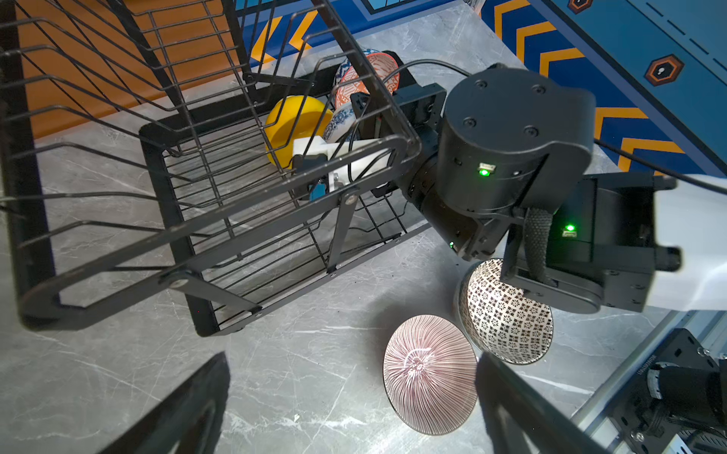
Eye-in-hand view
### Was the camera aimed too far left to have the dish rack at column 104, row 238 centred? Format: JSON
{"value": "no"}

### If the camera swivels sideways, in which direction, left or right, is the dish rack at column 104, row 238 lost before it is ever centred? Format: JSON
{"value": "right"}

